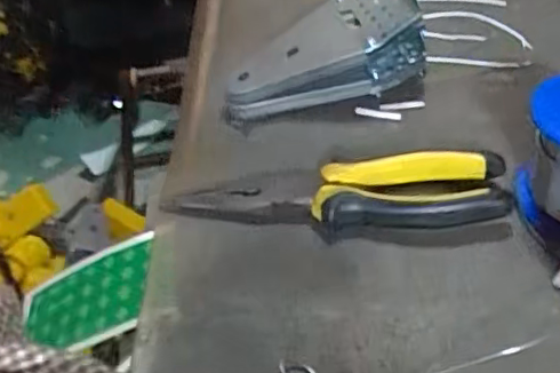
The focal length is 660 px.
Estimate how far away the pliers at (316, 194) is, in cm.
35.9
